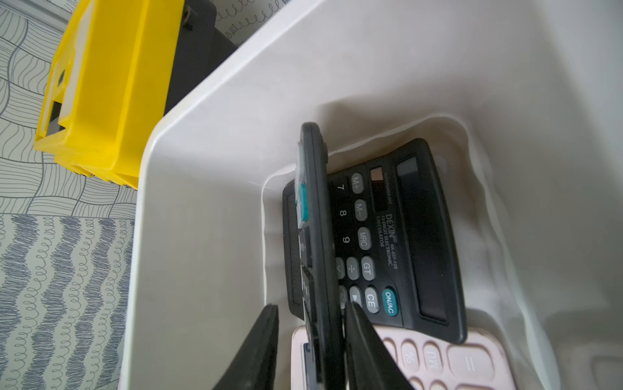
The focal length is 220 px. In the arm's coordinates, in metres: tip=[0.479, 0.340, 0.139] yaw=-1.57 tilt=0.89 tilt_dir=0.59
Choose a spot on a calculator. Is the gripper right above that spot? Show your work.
Calculator: at (394, 260)
Where the gripper would land: (373, 288)
Gap right in the picture ≈ 0.017 m
Gap up in the picture ≈ 0.019 m
Picture right, in the arm's axes = (cos(yaw), sin(yaw)) = (cos(-1.57), sin(-1.57)) = (0.001, -1.000)
Picture up, in the arm's axes = (-sin(yaw), cos(yaw)) = (1.000, 0.001)
Move = gap right · picture right + gap up · picture up = 0.017 · (0.001, -1.000) + 0.019 · (1.000, 0.001) = (0.019, -0.017) m
Target = tip + move = (0.479, 0.340) + (0.019, -0.017) = (0.498, 0.323) m
Distance to move = √(0.019² + (-0.017)²) = 0.025 m
Lined up (within 0.02 m)? 0.025 ≥ 0.02, so no
